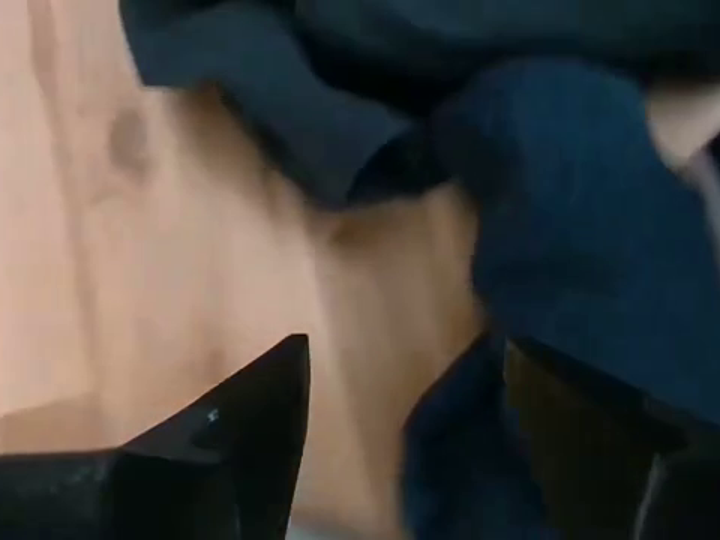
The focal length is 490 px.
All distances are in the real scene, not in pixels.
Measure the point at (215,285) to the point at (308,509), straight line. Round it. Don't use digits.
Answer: Four inches.
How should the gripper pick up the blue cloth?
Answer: Pinch a raised fold of the cloth gently and lift it slowly so it doesn't snag.
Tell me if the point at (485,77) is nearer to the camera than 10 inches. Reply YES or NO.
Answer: YES.
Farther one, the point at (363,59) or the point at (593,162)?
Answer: The point at (363,59).
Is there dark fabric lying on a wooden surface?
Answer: Yes, there is.
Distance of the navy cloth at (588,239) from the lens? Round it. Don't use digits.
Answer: Six inches.
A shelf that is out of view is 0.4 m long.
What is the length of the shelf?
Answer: 0.4 m
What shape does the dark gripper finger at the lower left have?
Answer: It is a wedge that narrows to a blunt point.
